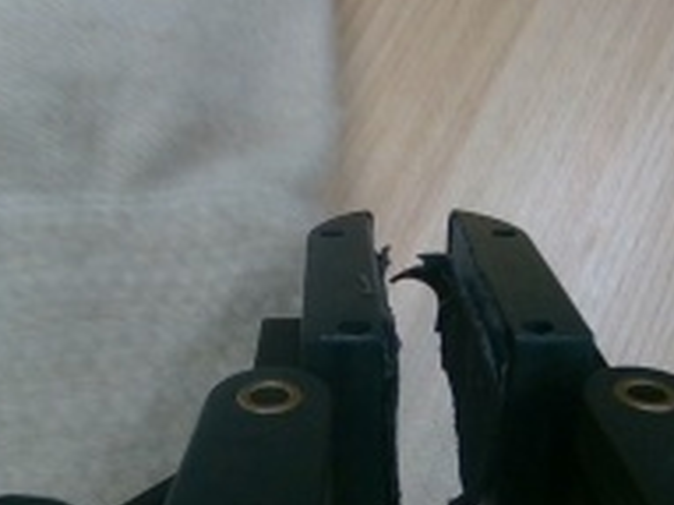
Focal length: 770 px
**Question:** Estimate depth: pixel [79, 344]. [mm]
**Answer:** Approximately 127 mm.

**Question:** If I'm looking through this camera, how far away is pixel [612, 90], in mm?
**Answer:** The camera is 155 mm from pixel [612, 90].

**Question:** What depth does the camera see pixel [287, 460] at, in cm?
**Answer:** The camera is 6.5 cm from pixel [287, 460].

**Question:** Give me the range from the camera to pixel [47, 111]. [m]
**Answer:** It's roughly 0.137 m from the lens.

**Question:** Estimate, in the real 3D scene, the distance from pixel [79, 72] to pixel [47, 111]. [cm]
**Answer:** About 0.9 cm apart.

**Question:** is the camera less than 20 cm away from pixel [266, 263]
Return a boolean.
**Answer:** true

